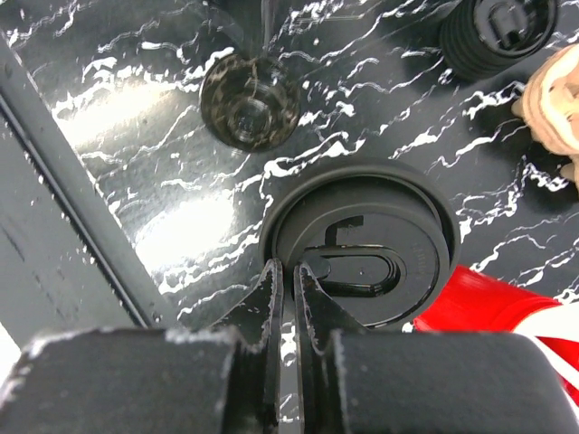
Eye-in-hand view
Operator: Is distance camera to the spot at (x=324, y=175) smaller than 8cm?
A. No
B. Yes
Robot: A
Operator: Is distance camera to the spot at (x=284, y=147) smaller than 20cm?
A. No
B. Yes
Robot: A
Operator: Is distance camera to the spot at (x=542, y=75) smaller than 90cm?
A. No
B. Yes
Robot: B
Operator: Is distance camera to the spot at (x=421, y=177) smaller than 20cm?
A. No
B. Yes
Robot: B
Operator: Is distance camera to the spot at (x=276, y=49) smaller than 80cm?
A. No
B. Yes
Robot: B
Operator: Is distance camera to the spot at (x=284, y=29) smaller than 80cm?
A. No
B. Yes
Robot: B
